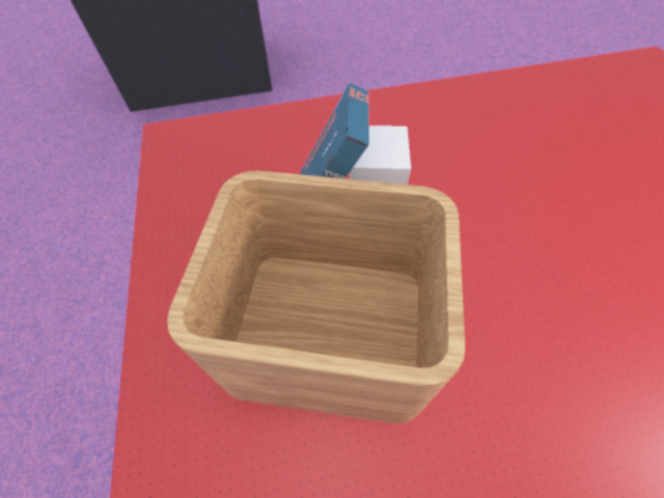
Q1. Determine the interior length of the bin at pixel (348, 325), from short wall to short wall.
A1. 15.1 centimetres

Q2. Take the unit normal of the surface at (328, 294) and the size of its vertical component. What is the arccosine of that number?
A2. 0°

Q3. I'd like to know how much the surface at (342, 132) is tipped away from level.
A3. 62°

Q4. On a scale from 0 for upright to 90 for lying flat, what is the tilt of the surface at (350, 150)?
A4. 0°

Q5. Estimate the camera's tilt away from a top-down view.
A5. 34°

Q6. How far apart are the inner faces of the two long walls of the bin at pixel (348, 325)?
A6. 12.2 centimetres

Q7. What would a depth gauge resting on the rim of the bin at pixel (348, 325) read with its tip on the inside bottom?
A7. 10.7 centimetres

